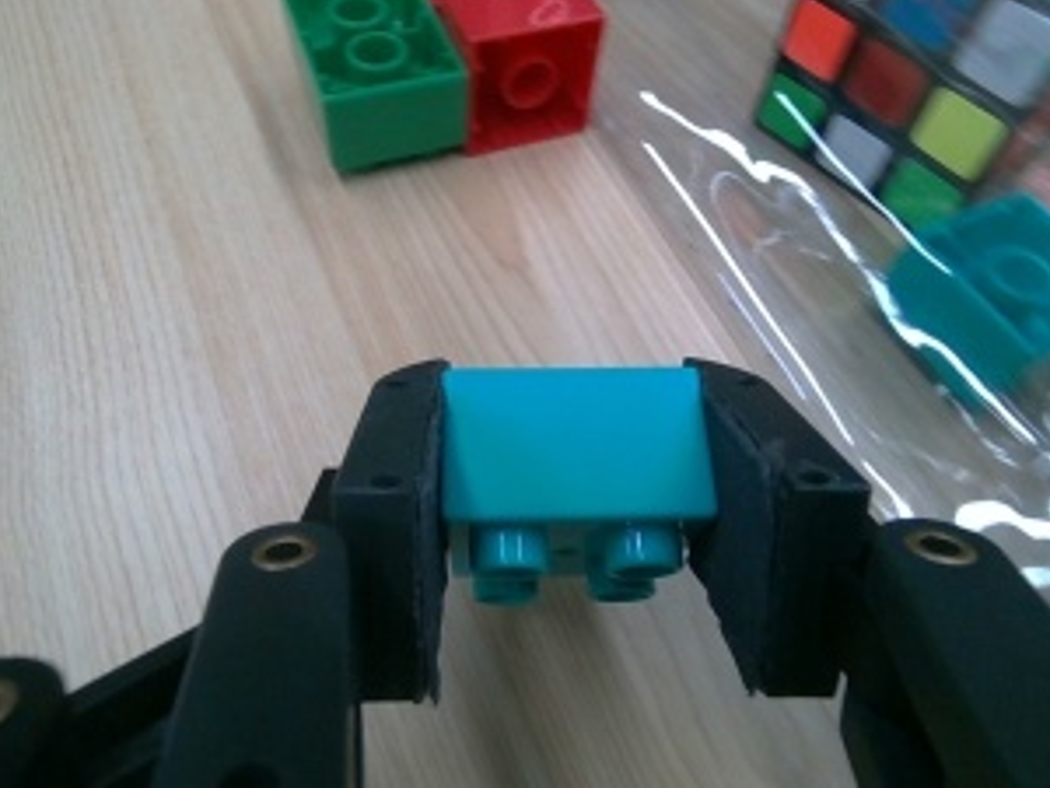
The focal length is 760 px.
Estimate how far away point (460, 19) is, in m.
0.160
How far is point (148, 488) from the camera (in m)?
0.134
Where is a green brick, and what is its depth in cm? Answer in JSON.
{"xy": [390, 78], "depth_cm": 16.5}
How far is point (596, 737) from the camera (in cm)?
11.7
